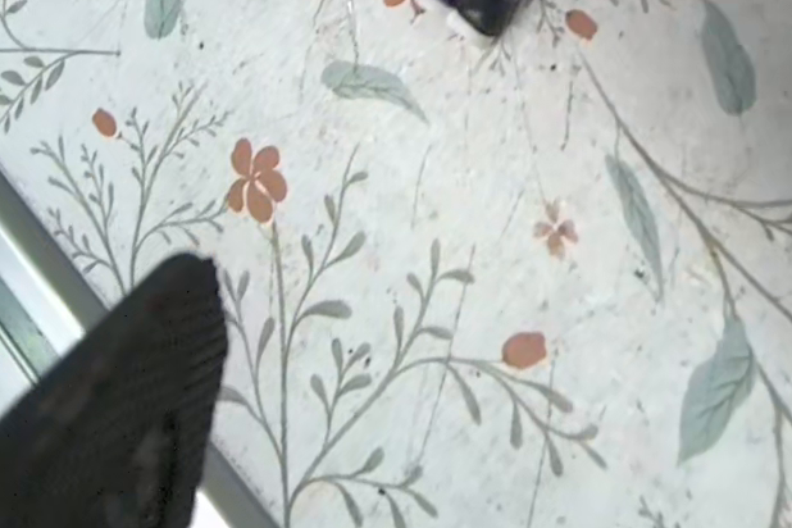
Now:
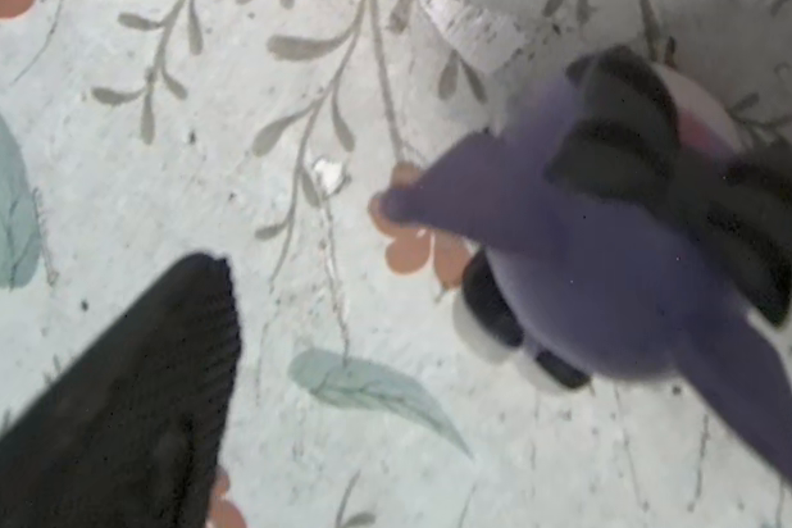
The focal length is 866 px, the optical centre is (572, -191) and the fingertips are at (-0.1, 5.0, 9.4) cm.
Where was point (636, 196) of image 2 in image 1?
out of view
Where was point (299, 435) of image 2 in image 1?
[324, 120]
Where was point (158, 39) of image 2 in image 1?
out of view
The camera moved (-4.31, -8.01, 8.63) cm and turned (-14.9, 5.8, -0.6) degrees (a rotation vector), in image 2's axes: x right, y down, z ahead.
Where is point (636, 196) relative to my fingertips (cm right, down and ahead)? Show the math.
Same point in image 1: out of view, so can't triangulate
Depth by eye ≈ 9.1 cm
Right of the camera ≈ 0.7 cm
Down from the camera ≈ 3.8 cm
From the fingertips = (right, down, depth) - fingertips = (0.7, 3.8, 9.1) - (-0.1, 5.0, 9.4) = (0.8, -1.2, -0.3) cm
Between the fingers? maybe
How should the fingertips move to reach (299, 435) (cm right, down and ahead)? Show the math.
Same point in image 1: (324, 120)
Lens distortion: small
Corrected for the turn = (324, 120) rotated by (14.9, -5.8, 0.6) degrees = (241, -114)
Parallax in y = -114 - 435 = -549 px
Pixels from centre = -114 - (-191) = 77 px
Depth = (focal length · move down - pixels from centre · move ahead) / parallax = (866 · (-8.01) - 77 · 8.63) / (-549) = (-6936.66 - 664.51) / (-549) = -7601.17 / (-549) = 13.8 cm
Right of the camera ≈ -4.3 cm
Down from the camera ≈ 9.4 cm
From the fingertips = (right, down, depth) - fingertips = (-4.3, 9.4, 13.8) - (-0.1, 5.0, 9.4) = (-4.2, 4.4, 4.4) cm
Between the fingers? no
